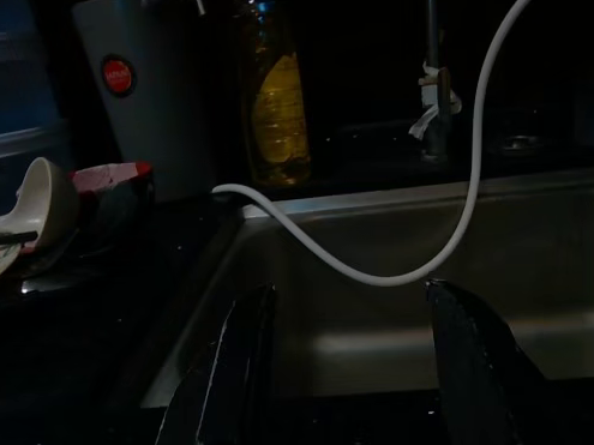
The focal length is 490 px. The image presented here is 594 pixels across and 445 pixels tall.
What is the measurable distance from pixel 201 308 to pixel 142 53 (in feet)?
1.034

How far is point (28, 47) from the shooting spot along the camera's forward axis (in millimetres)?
570

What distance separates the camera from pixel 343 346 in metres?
0.633

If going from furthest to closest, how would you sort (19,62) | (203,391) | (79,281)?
(19,62) > (79,281) > (203,391)

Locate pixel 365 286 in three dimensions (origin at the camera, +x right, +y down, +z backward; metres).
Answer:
(0.087, 0.080, -0.611)

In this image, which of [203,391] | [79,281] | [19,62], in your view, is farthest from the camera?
[19,62]

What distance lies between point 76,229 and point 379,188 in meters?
0.358

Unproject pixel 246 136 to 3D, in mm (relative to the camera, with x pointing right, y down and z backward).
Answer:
(-67, -116, -651)

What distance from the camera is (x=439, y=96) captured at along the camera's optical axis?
56.4cm

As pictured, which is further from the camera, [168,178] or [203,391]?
[168,178]

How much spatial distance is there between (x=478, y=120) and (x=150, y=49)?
38.6 centimetres

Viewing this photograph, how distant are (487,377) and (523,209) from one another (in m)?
0.560

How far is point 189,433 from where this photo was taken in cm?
6.7

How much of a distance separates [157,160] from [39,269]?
25.1 centimetres

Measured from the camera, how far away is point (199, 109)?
614 mm

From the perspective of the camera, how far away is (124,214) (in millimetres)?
461

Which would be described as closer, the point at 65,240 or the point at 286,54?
the point at 65,240

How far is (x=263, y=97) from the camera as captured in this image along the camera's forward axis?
0.630 meters

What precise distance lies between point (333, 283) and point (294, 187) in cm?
13.5

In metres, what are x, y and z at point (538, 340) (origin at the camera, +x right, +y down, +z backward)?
(0.305, 0.149, -0.599)

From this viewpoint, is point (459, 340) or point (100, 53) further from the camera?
point (100, 53)

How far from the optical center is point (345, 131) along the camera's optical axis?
2.245ft

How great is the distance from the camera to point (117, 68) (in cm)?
56.6
